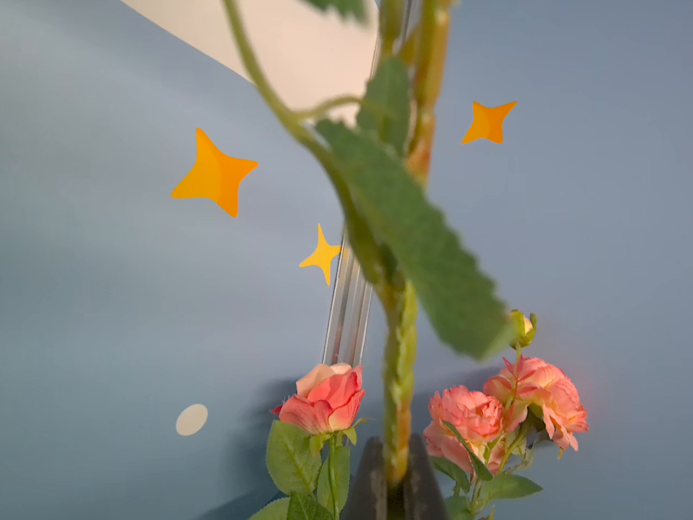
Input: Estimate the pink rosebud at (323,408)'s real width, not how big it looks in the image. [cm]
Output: 6.7 cm.
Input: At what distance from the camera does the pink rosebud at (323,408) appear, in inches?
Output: 12.4 in.
